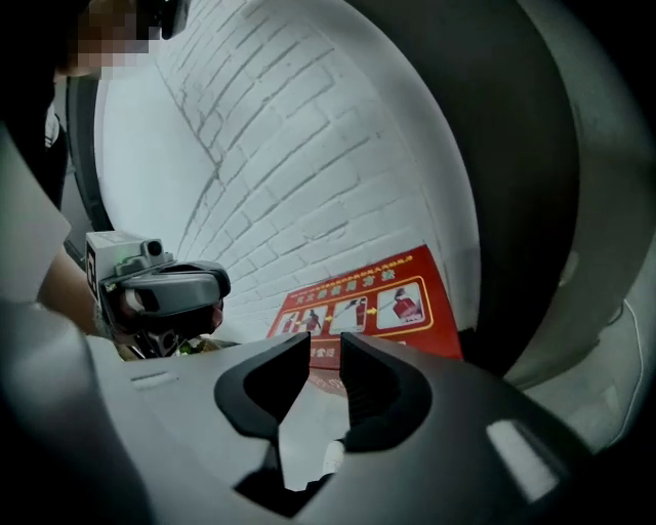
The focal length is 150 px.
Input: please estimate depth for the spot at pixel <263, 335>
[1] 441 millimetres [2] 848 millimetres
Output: [2] 848 millimetres
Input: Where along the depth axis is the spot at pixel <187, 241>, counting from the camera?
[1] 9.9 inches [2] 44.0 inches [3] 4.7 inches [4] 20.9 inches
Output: [4] 20.9 inches
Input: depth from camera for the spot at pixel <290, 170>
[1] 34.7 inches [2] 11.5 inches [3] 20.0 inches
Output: [2] 11.5 inches
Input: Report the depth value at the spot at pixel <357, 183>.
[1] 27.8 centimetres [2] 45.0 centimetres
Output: [1] 27.8 centimetres
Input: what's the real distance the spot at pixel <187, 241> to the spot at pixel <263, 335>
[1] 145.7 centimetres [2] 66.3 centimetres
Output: [2] 66.3 centimetres
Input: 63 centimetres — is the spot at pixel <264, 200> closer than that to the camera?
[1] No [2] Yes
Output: [2] Yes
